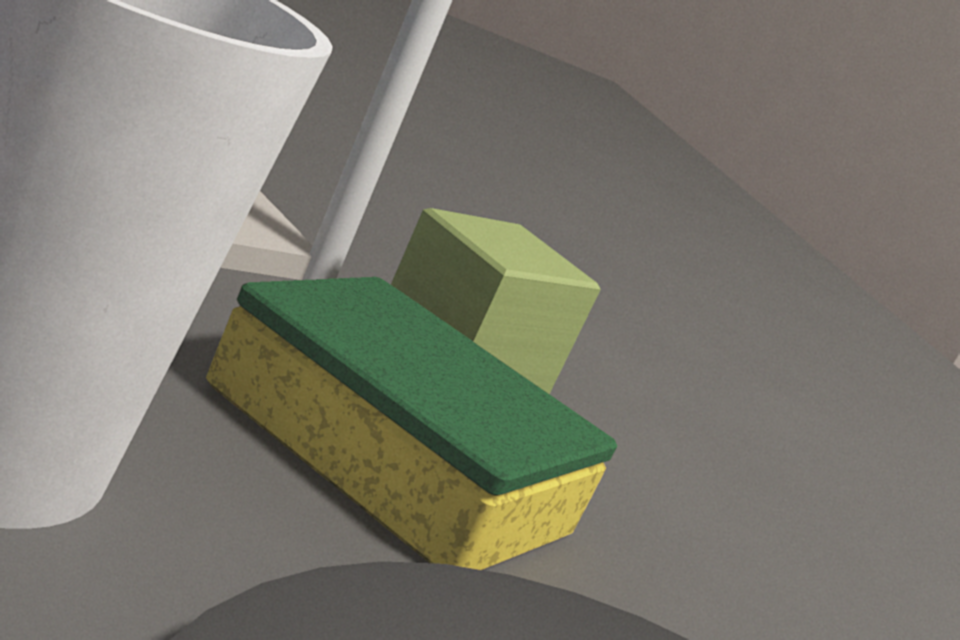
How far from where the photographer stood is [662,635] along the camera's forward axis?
285mm

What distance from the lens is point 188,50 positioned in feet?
0.69

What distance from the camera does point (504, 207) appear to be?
2.115 ft

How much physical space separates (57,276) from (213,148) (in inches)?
1.37

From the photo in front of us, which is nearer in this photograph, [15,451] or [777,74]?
[15,451]

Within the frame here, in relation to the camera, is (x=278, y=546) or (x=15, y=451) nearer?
(x=15, y=451)

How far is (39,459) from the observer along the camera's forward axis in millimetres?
243

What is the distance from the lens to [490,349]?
1.306 feet

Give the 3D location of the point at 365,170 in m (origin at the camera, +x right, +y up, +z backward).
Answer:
(-0.037, 0.048, -0.421)

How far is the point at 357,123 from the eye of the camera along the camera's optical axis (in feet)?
2.22

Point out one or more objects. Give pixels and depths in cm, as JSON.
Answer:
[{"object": "sponge", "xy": [409, 418], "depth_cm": 30.2}]

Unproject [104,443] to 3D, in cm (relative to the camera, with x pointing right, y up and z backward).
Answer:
(-7.3, -2.4, -25.2)

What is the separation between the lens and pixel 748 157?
3230mm

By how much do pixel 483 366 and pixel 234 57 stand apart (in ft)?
0.49

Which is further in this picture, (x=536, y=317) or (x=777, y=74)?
(x=777, y=74)

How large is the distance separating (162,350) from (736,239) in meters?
0.62

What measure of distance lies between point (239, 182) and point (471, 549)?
107 mm

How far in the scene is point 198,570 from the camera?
0.26m
